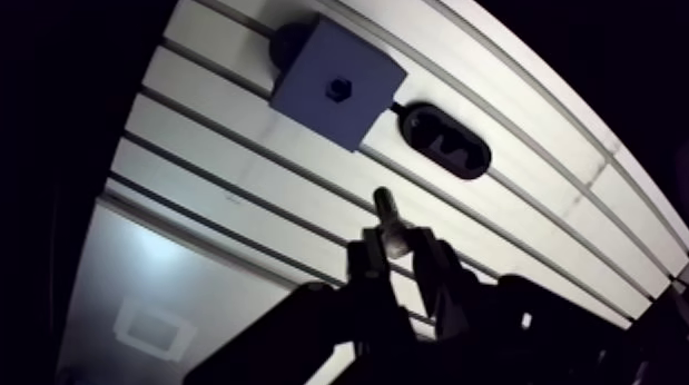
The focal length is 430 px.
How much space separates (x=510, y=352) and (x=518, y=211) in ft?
1.304

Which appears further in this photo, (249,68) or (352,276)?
(249,68)

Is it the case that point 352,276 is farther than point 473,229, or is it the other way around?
point 473,229

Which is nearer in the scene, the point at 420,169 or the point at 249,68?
the point at 249,68

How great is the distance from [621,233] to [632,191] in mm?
64

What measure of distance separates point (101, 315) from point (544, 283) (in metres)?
0.580

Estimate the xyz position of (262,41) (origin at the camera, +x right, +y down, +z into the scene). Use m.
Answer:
(-0.070, -0.130, 0.348)

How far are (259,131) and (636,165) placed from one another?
0.442 meters

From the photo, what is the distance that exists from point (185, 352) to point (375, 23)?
45.5 cm

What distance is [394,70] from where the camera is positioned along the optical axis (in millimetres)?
299

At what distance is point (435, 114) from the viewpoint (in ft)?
1.259

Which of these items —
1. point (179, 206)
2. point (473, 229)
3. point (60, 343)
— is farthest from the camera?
point (60, 343)

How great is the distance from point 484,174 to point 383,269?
0.305 m

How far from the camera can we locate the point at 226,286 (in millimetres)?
458

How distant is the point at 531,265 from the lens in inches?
19.61

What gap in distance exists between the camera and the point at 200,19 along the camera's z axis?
1.089ft

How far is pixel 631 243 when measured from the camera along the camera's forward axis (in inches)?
19.67

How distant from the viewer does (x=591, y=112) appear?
40.2 centimetres

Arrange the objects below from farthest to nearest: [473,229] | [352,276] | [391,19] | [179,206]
[473,229] > [179,206] > [391,19] > [352,276]

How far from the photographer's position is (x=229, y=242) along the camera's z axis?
1.457ft

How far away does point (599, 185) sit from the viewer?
44.7 cm

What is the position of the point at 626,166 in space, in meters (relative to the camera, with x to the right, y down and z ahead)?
(0.344, -0.034, 0.438)

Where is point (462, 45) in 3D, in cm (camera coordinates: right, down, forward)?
(10.8, -13.4, 36.2)
